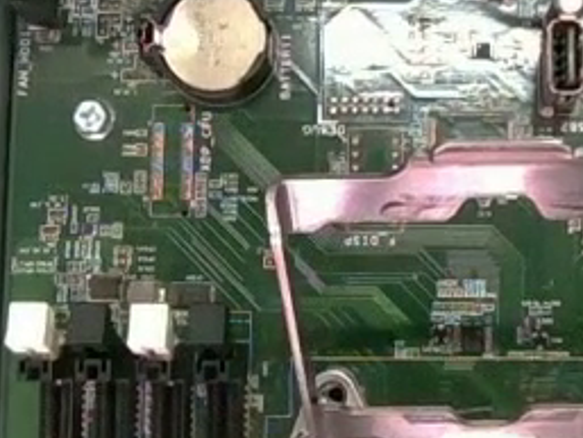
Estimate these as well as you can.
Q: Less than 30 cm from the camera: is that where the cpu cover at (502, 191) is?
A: Yes.
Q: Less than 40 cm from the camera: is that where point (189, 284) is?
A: Yes.
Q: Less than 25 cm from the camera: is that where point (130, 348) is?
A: Yes.
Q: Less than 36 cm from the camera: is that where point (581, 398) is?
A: Yes.
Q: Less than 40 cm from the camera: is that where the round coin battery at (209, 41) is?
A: Yes.
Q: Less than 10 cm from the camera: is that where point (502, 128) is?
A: No.
